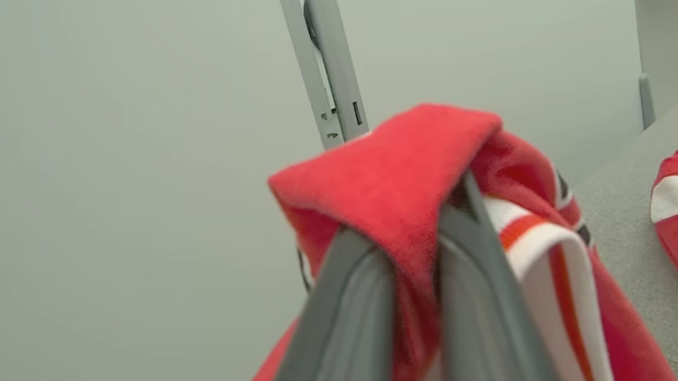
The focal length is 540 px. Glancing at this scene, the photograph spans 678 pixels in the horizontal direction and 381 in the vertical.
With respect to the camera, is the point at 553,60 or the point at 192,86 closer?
the point at 192,86

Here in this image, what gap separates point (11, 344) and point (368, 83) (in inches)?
20.02

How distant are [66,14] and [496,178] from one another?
0.555 metres

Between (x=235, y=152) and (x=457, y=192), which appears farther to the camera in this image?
(x=235, y=152)

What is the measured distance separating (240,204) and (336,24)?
0.272 m

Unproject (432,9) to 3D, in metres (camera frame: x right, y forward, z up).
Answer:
(0.149, 0.825, 0.289)

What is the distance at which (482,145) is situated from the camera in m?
0.093

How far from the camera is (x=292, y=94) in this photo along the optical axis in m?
0.705

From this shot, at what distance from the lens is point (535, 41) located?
39.35 inches

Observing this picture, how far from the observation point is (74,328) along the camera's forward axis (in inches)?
23.34

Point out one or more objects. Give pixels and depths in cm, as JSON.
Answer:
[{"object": "jersey", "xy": [400, 186], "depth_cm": 8.0}]

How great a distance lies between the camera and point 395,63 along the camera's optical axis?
800 millimetres

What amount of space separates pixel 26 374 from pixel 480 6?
80.2 centimetres

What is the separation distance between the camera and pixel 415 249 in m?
0.073

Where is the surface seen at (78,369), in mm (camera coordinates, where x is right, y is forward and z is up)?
(-262, 603, -180)

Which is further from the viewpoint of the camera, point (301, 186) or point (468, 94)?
point (468, 94)

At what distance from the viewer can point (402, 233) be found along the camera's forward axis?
0.242ft

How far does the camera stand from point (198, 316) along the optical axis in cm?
67.4
